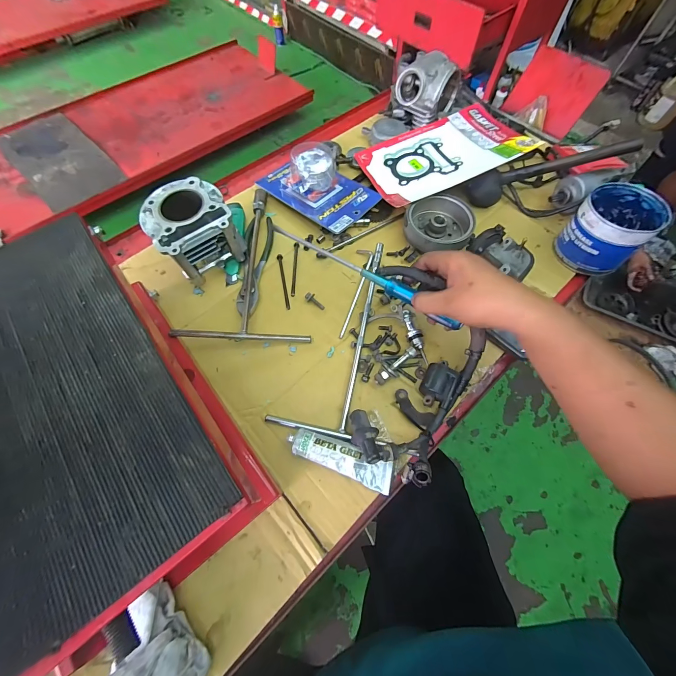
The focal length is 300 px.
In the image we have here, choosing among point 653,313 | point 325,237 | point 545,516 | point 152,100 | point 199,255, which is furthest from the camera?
point 152,100

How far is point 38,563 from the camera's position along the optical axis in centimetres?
20.0

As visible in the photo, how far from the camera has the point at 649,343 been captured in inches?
45.06

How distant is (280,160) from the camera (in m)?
0.627

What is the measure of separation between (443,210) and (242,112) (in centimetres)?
159.7

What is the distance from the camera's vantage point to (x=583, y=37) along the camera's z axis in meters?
1.833

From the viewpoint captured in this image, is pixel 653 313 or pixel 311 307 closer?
pixel 311 307

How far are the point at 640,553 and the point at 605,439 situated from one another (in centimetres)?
9.6

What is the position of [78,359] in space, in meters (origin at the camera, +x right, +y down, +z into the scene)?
(-0.220, 0.018, 0.254)

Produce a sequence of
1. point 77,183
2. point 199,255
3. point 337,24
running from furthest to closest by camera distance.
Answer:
1. point 337,24
2. point 77,183
3. point 199,255

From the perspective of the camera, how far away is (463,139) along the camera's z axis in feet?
1.853

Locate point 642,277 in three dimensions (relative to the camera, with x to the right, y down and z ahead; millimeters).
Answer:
(1171, -233, 1154)

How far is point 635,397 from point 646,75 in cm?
245.6

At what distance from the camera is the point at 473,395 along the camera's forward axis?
0.403 m

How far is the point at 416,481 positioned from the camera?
321 millimetres

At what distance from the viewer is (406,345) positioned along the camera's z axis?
0.427 m

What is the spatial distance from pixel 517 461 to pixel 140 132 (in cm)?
218.7

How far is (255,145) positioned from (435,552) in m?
1.841

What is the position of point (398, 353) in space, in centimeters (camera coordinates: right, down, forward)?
(8.5, 2.2, 42.3)

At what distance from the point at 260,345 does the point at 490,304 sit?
301 mm

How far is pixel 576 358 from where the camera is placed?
28.3 centimetres

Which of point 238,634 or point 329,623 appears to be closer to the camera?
point 238,634
